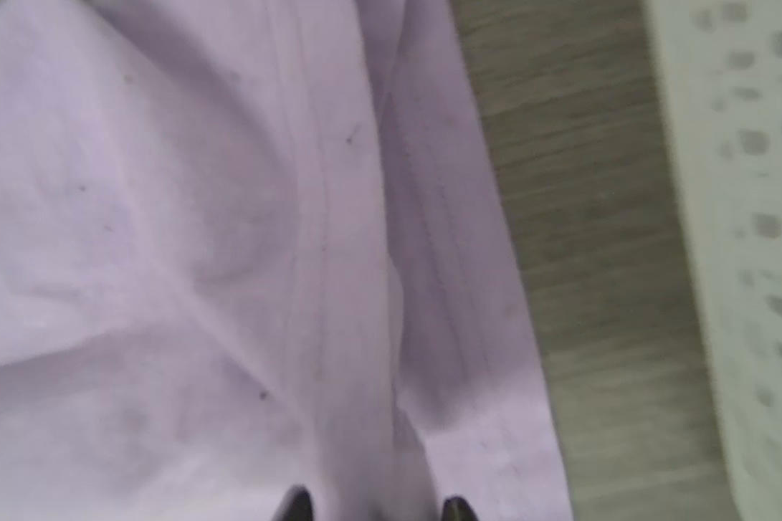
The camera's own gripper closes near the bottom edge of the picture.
For the jaws to reach the lavender cloth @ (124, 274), they need to travel 60 millimeters to the left, 31 millimeters up and 38 millimeters forward.
